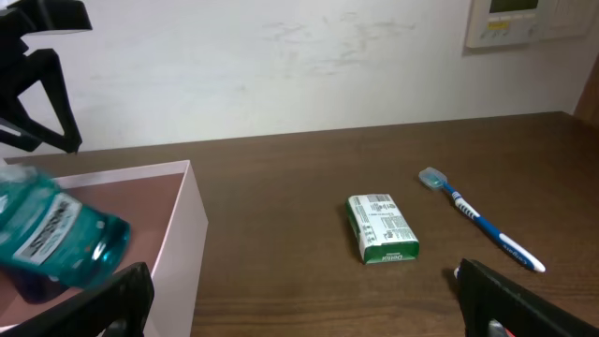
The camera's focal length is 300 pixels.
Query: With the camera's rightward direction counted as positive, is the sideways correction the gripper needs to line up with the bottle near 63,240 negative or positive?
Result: Negative.
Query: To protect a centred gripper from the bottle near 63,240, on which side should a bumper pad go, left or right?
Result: Left.
